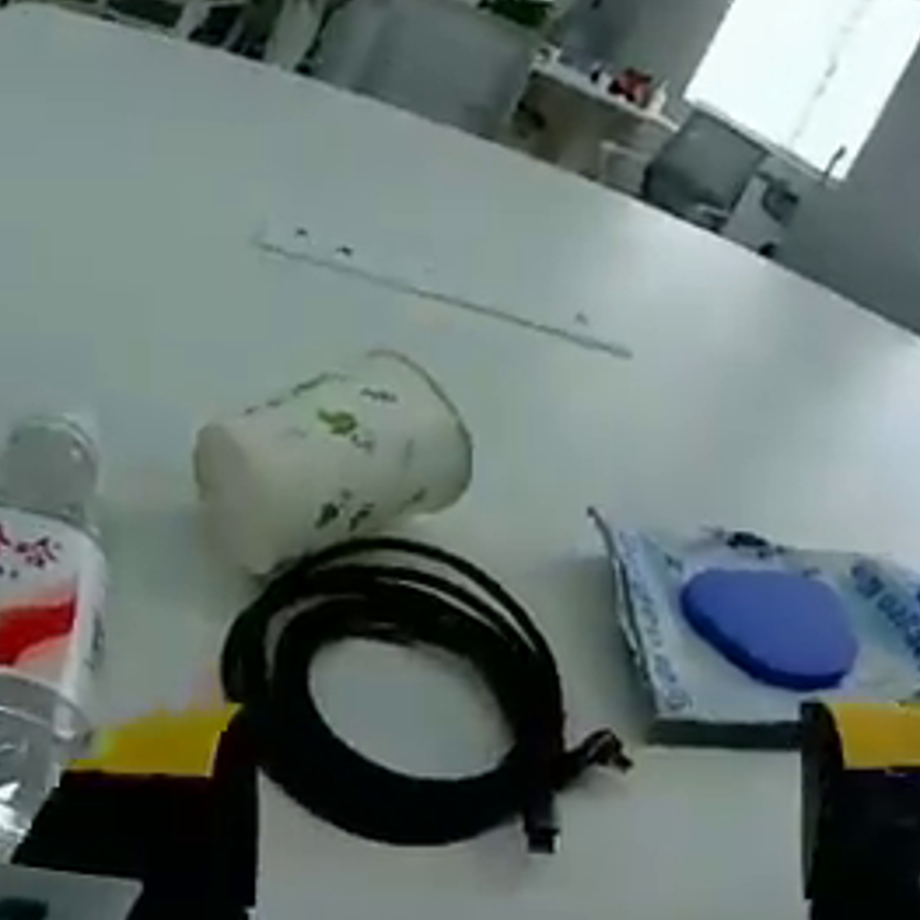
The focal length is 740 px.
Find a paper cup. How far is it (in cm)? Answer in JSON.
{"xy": [355, 449], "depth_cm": 23.9}
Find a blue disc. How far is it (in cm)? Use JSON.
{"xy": [774, 620], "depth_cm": 32.8}
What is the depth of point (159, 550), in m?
0.229
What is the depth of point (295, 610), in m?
0.236
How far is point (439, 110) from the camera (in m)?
1.612
